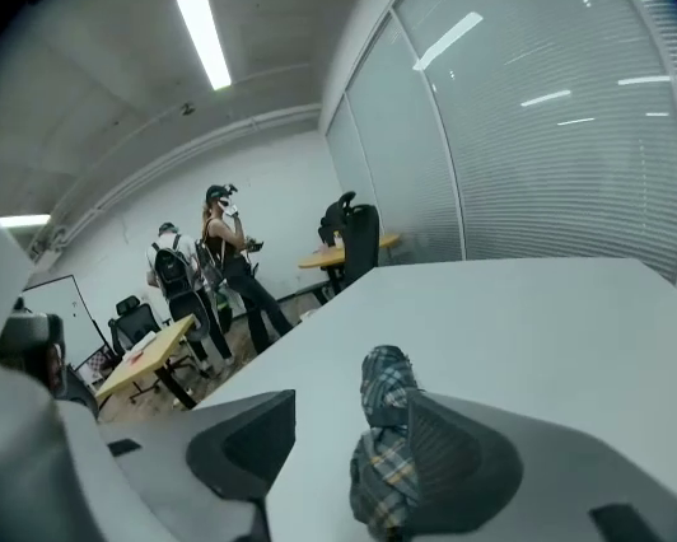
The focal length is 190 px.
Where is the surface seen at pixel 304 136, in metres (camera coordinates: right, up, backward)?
(-0.555, 2.133, -2.773)

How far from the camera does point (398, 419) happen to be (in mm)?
137

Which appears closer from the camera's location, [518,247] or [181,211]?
[518,247]

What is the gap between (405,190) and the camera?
1440mm

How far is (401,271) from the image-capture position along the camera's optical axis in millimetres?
678

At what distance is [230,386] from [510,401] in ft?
1.572

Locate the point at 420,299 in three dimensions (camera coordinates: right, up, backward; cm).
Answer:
(20.3, -6.9, -44.6)

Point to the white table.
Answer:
(545, 332)

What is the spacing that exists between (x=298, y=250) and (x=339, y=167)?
53.81 inches

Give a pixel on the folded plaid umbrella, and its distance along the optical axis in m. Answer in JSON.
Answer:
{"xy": [386, 453], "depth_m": 0.107}

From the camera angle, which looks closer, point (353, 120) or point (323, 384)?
point (323, 384)

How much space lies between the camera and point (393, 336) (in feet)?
1.140

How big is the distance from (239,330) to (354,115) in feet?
9.979

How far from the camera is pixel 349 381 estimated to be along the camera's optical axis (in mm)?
276

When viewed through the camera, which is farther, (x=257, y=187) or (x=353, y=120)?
(x=257, y=187)

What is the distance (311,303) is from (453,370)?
2.501 metres

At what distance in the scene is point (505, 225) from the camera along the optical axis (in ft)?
2.427

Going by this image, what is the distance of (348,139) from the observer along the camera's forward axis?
2.050 metres

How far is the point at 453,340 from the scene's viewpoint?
0.279m
